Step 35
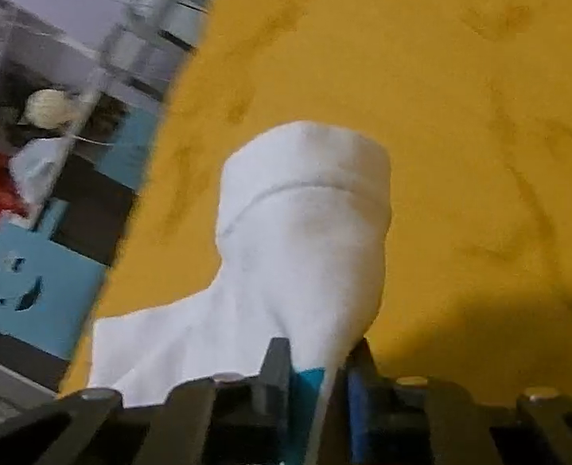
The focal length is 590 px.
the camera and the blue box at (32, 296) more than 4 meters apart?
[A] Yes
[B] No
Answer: B
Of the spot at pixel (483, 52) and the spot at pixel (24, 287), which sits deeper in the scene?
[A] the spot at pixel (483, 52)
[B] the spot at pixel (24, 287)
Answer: B
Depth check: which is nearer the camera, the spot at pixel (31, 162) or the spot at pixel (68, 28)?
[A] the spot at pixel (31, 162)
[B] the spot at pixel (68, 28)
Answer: B
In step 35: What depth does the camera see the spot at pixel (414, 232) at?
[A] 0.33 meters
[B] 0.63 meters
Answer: A
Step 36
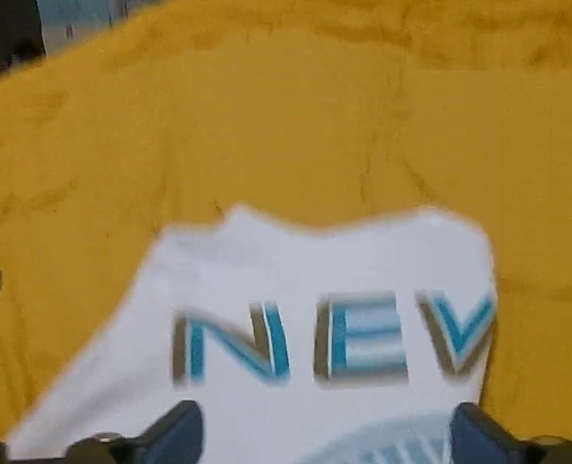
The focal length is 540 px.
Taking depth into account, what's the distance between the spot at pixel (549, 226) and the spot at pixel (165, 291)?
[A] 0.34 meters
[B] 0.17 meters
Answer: A
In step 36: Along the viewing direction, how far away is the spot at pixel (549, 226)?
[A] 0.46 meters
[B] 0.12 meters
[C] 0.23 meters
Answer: A
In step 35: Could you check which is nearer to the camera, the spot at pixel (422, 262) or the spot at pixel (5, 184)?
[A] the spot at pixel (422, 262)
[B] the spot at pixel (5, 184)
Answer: A
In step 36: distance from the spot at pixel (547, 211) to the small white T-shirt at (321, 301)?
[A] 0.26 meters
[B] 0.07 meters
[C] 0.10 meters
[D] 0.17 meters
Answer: A
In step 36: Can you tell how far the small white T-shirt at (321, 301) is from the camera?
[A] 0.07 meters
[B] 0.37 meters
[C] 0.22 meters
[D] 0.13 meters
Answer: B
